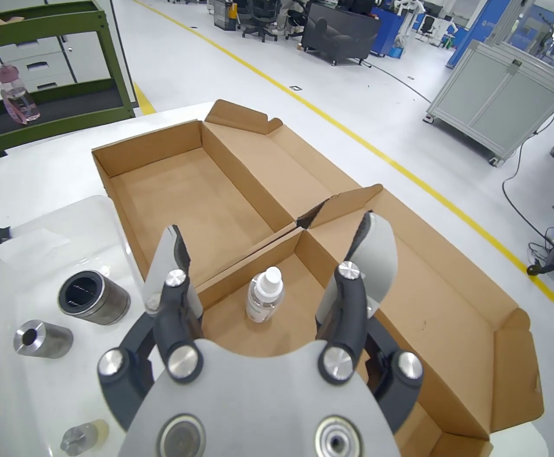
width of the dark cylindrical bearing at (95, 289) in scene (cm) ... 5.3
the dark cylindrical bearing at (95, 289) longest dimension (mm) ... 79
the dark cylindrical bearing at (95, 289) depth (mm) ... 240
